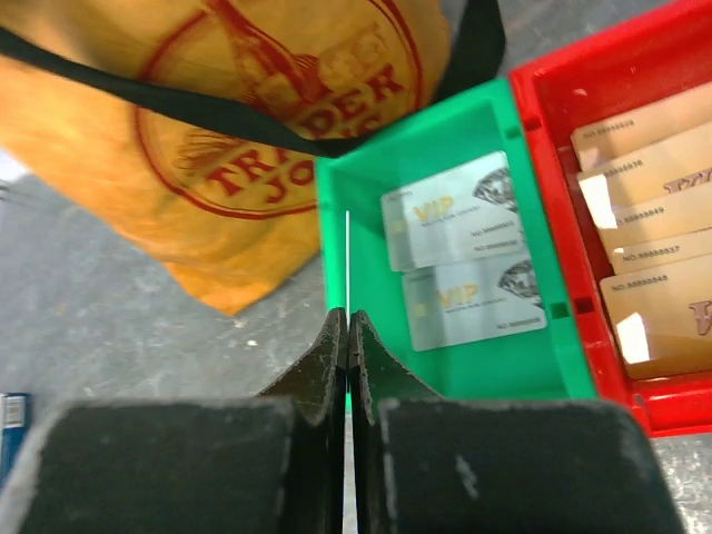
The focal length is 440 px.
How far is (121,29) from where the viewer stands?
16.7 centimetres

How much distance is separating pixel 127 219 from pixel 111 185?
3.3 centimetres

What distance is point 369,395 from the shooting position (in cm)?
7.9

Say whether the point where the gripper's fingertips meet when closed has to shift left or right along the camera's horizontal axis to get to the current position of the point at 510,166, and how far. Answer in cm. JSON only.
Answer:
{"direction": "right", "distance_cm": 7.6}

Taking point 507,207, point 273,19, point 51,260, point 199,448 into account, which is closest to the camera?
point 199,448

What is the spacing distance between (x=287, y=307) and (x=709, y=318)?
10.74 inches

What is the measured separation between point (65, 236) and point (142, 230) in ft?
1.373

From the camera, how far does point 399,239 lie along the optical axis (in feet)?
0.963

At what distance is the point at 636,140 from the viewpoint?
23.4 cm

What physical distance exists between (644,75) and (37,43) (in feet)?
0.861

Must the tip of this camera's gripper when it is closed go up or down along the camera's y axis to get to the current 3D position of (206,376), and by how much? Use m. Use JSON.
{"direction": "down", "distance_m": 0.080}

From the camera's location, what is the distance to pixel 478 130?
0.802 ft

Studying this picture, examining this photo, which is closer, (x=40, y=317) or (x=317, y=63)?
(x=317, y=63)

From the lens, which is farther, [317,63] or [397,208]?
[397,208]

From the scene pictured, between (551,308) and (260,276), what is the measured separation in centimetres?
22.6

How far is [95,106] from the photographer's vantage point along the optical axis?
0.669 feet

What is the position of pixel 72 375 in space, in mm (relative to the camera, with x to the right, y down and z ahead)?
(-332, 126, 509)

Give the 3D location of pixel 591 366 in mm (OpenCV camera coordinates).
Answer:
(96, 40, 175)

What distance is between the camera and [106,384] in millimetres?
469

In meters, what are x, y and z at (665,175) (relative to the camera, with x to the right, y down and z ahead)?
(0.158, -0.047, 0.218)

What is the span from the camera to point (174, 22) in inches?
6.69

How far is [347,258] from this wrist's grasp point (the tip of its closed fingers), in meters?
0.106

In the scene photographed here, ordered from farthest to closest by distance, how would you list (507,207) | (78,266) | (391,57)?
(78,266) > (507,207) > (391,57)

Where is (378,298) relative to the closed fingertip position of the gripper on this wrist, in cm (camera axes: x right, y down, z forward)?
(1.8, 0.1, 12.4)

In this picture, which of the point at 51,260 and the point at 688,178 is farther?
the point at 51,260

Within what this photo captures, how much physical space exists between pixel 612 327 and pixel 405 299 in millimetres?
123

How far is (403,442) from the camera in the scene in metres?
0.033
